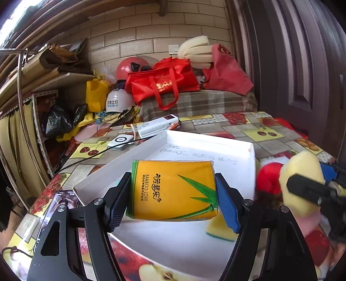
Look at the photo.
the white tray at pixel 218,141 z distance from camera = 335 millimeters
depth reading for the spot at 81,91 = 869 millimeters
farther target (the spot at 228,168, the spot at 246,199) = the spot at 228,168
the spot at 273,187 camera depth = 153 millimeters
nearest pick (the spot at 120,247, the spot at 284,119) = the spot at 120,247
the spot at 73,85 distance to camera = 834 millimeters
